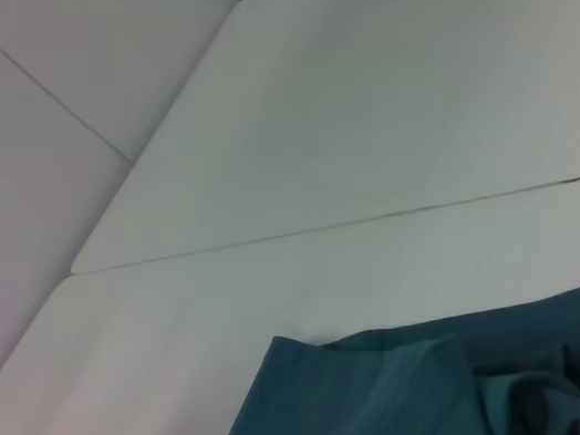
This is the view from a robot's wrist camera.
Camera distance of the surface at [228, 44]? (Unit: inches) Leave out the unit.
42.6
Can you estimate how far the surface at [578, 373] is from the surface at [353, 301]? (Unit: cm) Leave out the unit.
18.0
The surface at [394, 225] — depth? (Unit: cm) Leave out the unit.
50.1
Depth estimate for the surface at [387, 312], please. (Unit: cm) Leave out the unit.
44.4
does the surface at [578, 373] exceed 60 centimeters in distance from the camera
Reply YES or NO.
NO
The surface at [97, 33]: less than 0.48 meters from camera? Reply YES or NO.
NO
